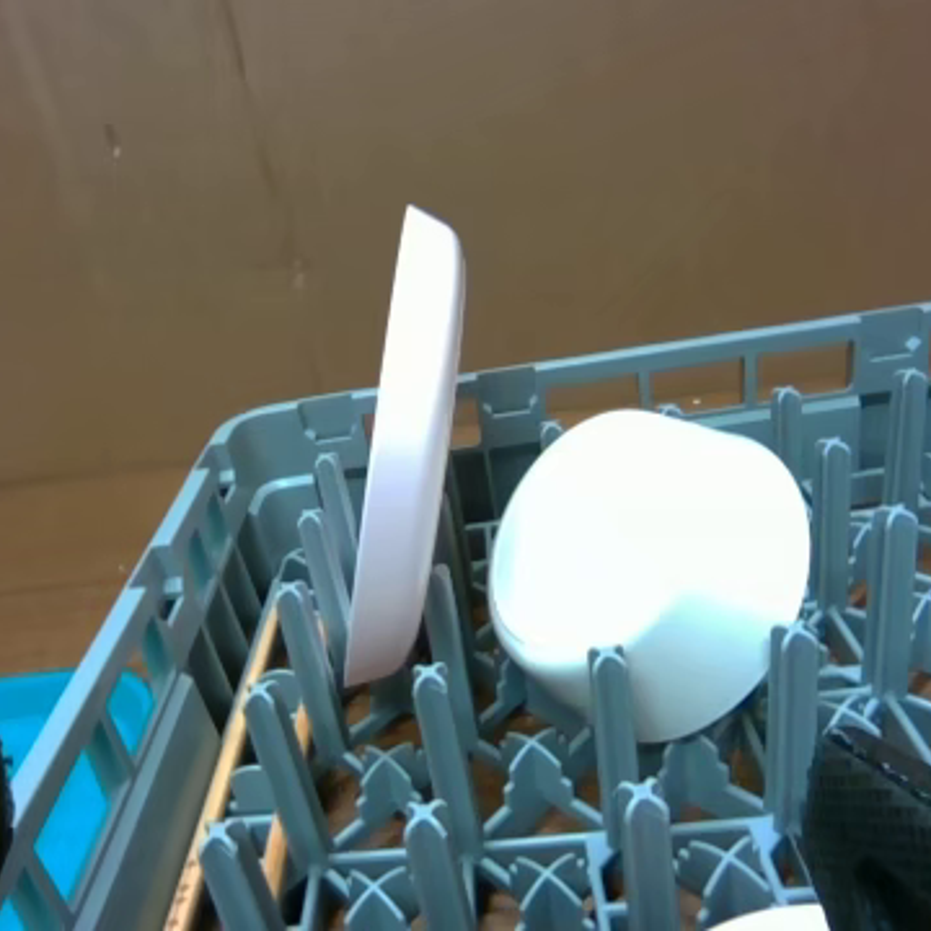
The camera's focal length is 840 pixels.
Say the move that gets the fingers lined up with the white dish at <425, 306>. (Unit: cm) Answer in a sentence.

Depth aside, aligning with the white dish at <425, 306> needs a move of 0.5 centimetres to the right and 0.7 centimetres up.

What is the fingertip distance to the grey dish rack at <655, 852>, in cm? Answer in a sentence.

The separation between the fingertips and the grey dish rack at <655, 852> measures 14.1 centimetres.

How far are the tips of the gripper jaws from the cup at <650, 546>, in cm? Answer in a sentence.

The gap between the jaw tips and the cup at <650, 546> is about 18.7 centimetres.

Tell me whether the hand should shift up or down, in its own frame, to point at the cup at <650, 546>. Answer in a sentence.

In the gripper's own frame, the vertical direction toward the cup at <650, 546> is down.

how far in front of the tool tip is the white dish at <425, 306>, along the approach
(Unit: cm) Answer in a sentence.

Looking down the gripper's axis, the fingertips are behind the white dish at <425, 306> by 18.6 centimetres.

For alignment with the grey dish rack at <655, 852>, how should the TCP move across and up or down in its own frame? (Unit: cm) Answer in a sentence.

The sideways and vertical offset from the gripper's axis to the grey dish rack at <655, 852> is 6.2 centimetres to the right and 10.2 centimetres down.

